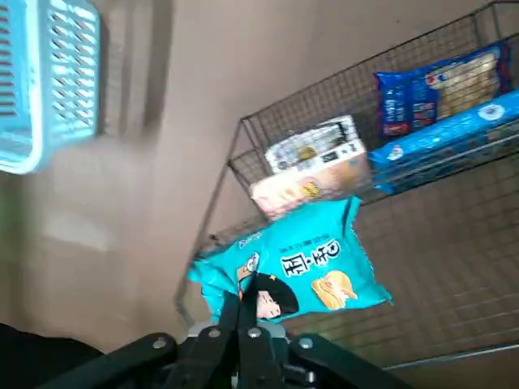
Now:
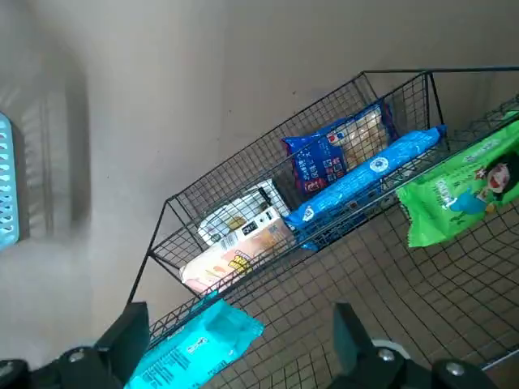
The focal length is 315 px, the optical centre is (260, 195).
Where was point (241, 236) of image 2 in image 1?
[319, 163]
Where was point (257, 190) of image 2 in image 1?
[334, 124]
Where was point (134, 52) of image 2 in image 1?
out of view
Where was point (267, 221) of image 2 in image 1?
[350, 153]
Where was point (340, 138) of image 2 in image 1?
[440, 80]
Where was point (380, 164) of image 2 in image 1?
[492, 112]
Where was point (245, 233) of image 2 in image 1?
[324, 161]
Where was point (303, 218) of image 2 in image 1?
[389, 156]
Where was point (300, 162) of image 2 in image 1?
[388, 101]
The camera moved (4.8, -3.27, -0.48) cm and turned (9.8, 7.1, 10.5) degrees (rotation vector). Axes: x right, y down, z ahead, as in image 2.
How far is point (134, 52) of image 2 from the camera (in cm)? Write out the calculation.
Match in image 1: out of view, so can't triangulate
Depth ≈ 56.4 cm
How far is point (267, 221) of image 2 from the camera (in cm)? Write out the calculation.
Match in image 1: (350, 153)
Lens distortion: small
Without the rotation = (350, 153) rotated by (-9.8, -7.1, -10.5) degrees = (304, 196)
Shift in x = 304 − 267 = 37 px
Pixels from centre = 304 − 260 = 44 px
Depth = (focal length × move right − pixels from centre × move ahead) ÷ shift = (315 × 4.8 − 44 × (-0.48)) ÷ 37 = (1512 − (-21.12)) ÷ 37 = 1533.12 ÷ 37 = 41.4 cm
